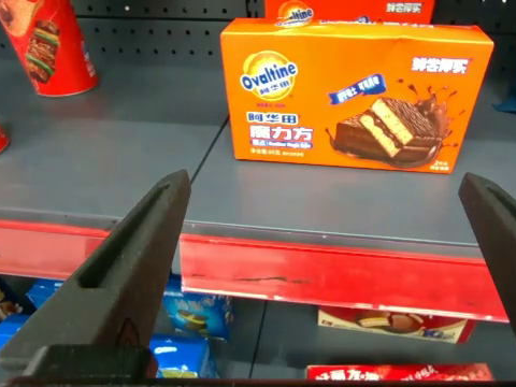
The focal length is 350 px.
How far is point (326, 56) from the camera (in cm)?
22.2
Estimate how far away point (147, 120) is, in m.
0.337
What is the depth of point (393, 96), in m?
0.234
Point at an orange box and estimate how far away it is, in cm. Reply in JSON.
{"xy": [353, 92], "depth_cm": 23.5}
